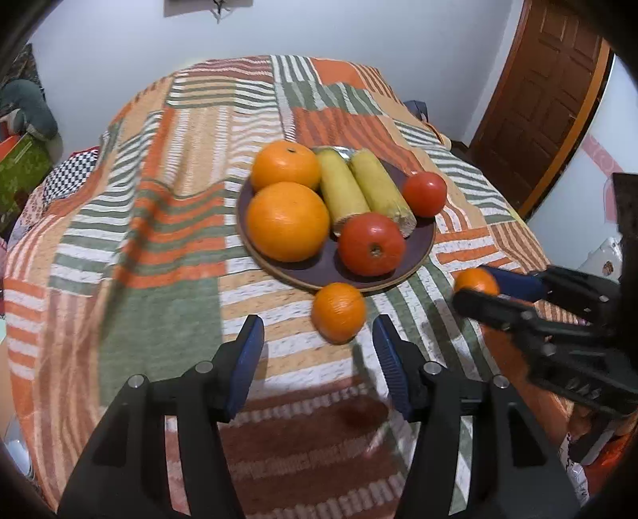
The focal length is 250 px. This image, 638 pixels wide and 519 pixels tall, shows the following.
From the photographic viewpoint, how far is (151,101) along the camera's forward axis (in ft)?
0.957

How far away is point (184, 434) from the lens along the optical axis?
0.045 m

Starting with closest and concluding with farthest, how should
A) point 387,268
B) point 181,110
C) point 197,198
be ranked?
point 387,268 < point 197,198 < point 181,110

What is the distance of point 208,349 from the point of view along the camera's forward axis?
0.147 meters

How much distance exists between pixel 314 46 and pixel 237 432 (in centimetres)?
141.9

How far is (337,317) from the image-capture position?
14.3 cm

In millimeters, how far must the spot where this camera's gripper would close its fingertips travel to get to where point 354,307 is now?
26

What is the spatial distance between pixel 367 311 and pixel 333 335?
3.9 cm

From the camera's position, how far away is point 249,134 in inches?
11.87

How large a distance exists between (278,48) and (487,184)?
3.741ft

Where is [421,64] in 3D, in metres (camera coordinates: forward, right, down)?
(1.112, 0.652, -1.240)

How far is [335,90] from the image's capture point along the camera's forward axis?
1.345 feet

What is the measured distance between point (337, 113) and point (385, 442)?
17.06 inches

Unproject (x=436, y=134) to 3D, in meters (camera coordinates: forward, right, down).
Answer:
(0.465, 0.264, -0.281)

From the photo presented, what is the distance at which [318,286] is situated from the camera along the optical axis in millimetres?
176

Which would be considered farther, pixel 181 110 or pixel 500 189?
pixel 500 189

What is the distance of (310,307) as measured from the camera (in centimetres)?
17.4

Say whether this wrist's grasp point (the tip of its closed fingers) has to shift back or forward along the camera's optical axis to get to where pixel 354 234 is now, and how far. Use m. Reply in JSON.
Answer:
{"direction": "forward", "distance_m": 0.039}

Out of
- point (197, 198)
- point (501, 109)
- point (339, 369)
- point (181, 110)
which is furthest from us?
point (501, 109)

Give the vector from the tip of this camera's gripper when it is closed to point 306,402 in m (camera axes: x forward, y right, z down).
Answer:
(0.001, -0.009, 0.054)

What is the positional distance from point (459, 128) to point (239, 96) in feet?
6.868

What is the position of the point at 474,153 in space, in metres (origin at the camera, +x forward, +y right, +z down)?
(1.714, 1.366, -0.925)

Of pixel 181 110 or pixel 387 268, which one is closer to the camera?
pixel 387 268

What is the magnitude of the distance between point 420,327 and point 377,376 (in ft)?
0.167

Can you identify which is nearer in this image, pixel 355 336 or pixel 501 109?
pixel 355 336

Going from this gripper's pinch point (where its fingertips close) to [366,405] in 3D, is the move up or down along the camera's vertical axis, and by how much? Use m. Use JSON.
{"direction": "down", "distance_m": 0.058}

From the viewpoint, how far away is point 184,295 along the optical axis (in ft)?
0.558
